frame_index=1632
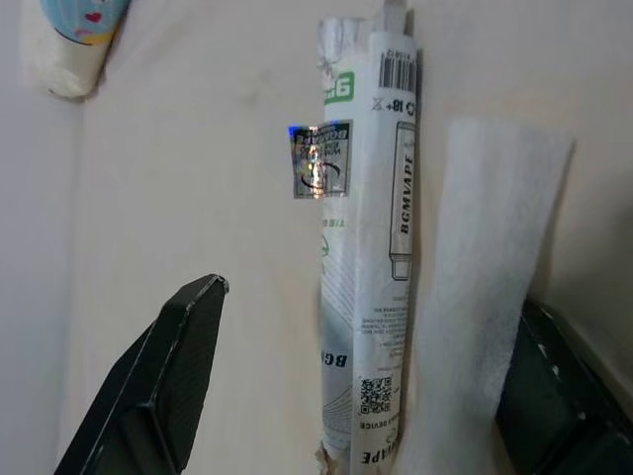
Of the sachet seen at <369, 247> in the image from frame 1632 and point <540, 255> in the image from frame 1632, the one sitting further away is the sachet seen at <369, 247> in the image from frame 1632.
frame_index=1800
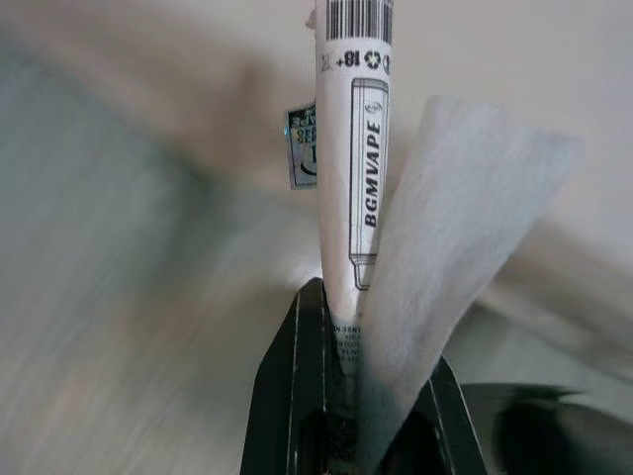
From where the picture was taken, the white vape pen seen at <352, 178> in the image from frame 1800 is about 0.07 meters away.
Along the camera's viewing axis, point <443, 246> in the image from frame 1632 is 0.09 meters out.
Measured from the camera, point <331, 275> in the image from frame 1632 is 0.11 meters away.
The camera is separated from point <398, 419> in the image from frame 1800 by 0.06 meters.
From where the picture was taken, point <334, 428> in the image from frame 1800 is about 0.07 meters away.
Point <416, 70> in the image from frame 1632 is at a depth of 0.11 meters.
